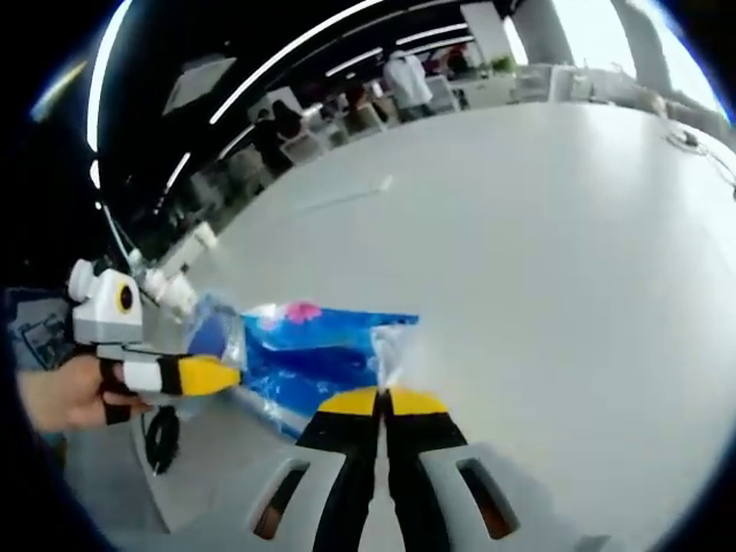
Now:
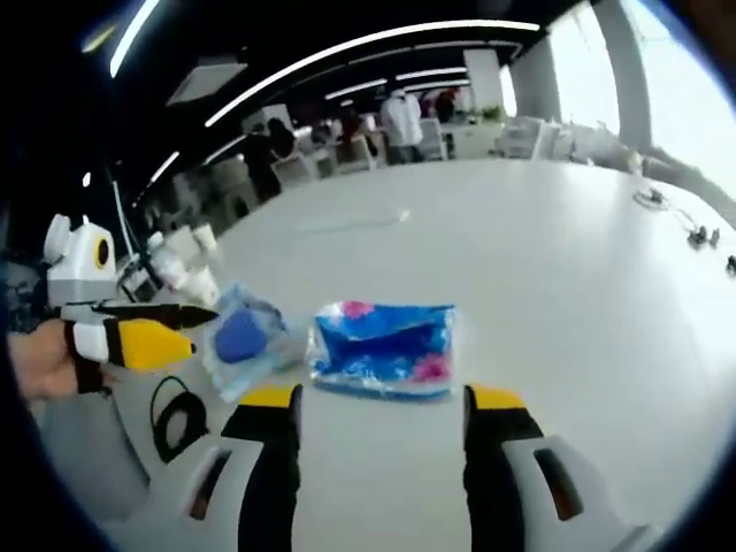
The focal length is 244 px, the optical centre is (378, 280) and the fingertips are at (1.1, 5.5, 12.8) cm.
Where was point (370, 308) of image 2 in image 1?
[318, 312]
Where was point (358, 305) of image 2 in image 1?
[306, 308]
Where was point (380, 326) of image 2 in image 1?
[321, 332]
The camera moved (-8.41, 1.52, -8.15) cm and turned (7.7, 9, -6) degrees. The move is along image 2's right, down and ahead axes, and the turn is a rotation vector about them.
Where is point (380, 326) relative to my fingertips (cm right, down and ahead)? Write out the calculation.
In image 1: (321, 332)
Lens distortion: small
Without the rotation = (321, 332) rotated by (-7.7, -9, 6) degrees = (268, 362)
Disparity in x = 268 - 380 = -112 px
Pixels from centre = 268 - 378 = -110 px
Depth = (focal length * move right - pixels from centre * move ahead) / disparity = (244 * (-8.41) - (-110) * (-8.15)) / (-112) = (-2052.04 - 896.5) / (-112) = -2948.54 / (-112) = 26.3 cm
Right of the camera = (x - centre x) * depth / focal length = (380 - 378) * 26.3 / 244 = 0.2 cm
Down from the camera = (y - centre y) * depth / focal length = (326 - 280) * 26.3 / 244 = 5.0 cm
From the fingertips = (right, down, depth) - fingertips = (0.2, 5.0, 26.3) - (1.1, 5.5, 12.8) = (-0.9, -0.5, 13.5) cm
Between the fingers? no
